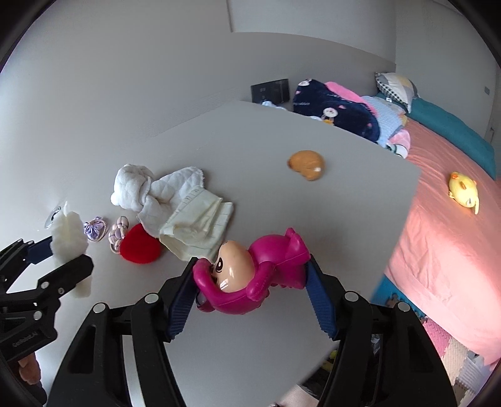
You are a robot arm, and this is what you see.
> What would you say the width of the brown toy is?
(A) 2.2cm
(B) 4.5cm
(C) 3.2cm
B
> Estimate depth: the folded cream cloth.
(A) 19.3cm
(B) 10.4cm
A
> Straight-line distance, the brown toy seen at x=307, y=164 to the magenta plastic doll seen at x=276, y=254?
(A) 7.2cm
(B) 15.8cm
B
